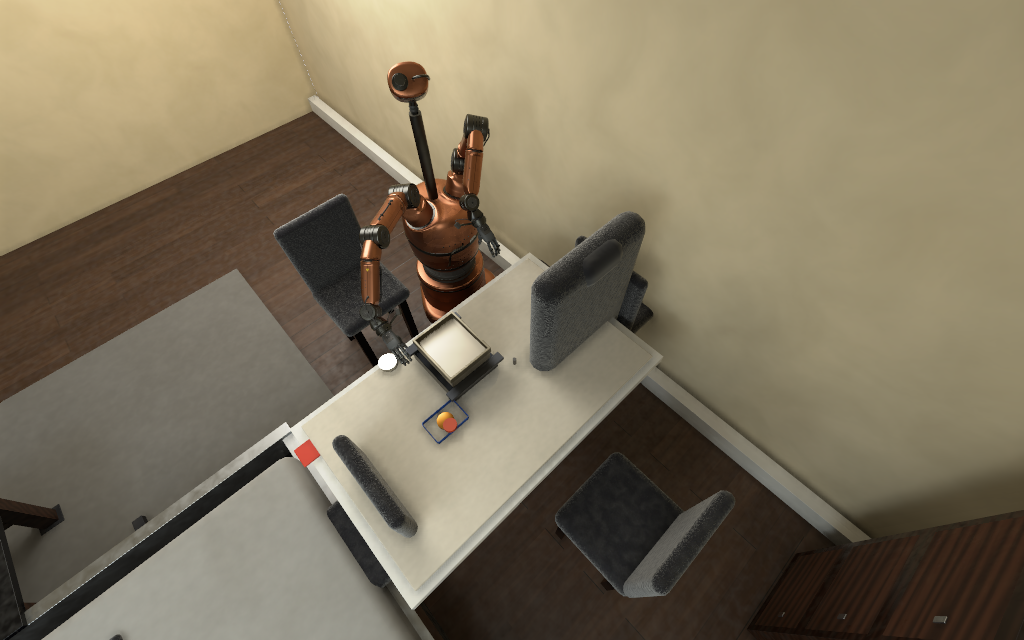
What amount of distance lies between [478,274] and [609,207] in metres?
0.834

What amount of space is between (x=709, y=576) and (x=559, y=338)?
1459 millimetres

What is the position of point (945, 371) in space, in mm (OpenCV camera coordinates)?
(1368, 163, 1400)

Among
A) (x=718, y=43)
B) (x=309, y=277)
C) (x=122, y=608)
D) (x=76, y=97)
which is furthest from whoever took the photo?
(x=76, y=97)

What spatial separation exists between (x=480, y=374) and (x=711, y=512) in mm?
942

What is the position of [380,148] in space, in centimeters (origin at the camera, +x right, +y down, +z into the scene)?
(-111.7, -145.6, 376.6)

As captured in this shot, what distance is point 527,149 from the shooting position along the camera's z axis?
2318mm

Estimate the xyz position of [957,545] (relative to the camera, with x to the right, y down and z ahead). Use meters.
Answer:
(1.300, 0.658, 1.294)

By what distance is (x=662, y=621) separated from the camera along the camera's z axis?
80.37 inches

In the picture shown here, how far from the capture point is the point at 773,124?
1.345 meters

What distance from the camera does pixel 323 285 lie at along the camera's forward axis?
245.8cm

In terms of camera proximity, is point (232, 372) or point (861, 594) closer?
point (861, 594)

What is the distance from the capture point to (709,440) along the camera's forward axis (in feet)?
8.167

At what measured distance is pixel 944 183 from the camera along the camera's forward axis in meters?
1.125

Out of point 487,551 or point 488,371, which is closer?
point 488,371

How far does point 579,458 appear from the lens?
2.451 metres

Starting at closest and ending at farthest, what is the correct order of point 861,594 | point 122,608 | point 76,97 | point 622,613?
point 861,594 → point 122,608 → point 622,613 → point 76,97

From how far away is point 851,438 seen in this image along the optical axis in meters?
1.847

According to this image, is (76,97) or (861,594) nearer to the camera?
(861,594)

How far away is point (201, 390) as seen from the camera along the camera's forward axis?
106.45 inches

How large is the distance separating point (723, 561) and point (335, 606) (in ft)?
5.808

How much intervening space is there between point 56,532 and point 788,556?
3.705 meters

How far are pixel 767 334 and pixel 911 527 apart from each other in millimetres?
1043
